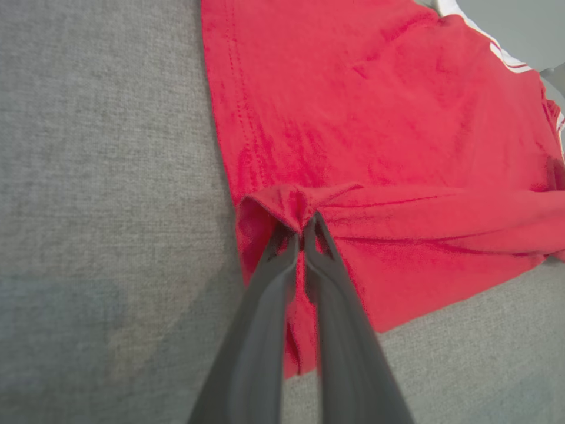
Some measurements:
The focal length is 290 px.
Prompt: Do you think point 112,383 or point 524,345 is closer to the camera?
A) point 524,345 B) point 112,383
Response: B) point 112,383

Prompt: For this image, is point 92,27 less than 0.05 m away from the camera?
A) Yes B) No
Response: B) No

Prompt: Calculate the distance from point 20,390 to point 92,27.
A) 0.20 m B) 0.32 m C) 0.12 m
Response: C) 0.12 m

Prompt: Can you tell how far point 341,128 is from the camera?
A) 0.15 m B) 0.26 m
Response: A) 0.15 m

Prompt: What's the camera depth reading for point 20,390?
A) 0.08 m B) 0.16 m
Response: A) 0.08 m

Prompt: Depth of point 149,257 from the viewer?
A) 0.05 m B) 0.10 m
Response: B) 0.10 m

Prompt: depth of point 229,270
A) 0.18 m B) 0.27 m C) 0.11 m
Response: C) 0.11 m

